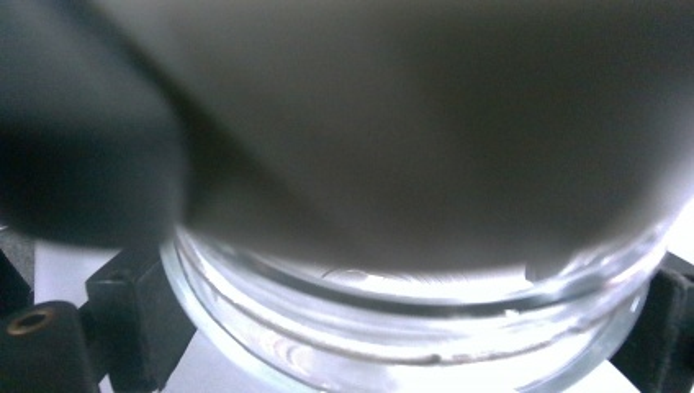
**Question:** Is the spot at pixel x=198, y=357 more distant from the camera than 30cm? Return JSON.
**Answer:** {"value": false}

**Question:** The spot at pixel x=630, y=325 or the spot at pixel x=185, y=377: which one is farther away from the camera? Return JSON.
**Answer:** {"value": "spot at pixel x=185, y=377"}

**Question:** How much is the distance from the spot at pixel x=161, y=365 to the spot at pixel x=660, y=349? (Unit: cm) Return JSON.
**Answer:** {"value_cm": 9.3}

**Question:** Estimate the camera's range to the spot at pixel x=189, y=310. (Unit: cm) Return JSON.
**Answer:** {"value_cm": 7.6}

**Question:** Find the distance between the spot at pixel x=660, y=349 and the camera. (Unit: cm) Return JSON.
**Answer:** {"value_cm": 6.5}

